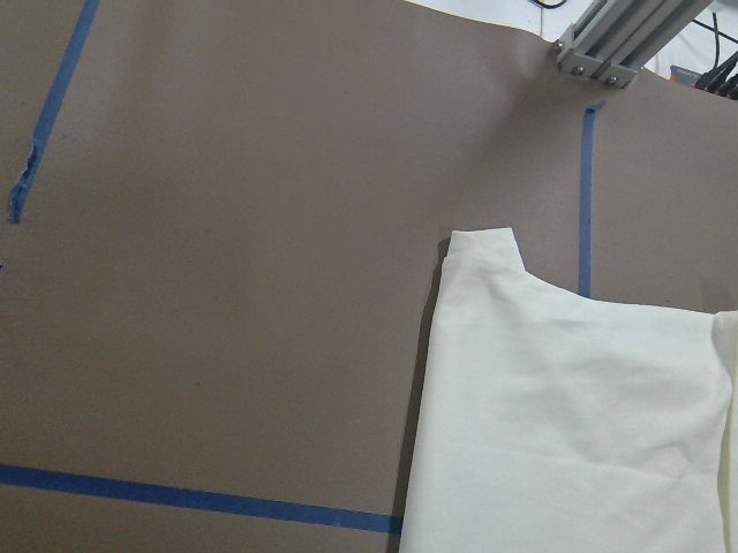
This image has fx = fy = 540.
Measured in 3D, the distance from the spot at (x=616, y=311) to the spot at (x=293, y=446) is 26.0 cm.
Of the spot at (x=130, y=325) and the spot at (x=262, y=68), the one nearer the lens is the spot at (x=130, y=325).
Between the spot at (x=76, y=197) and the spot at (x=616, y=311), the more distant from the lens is the spot at (x=616, y=311).
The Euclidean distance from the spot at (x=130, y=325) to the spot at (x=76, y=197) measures 9.2 cm.
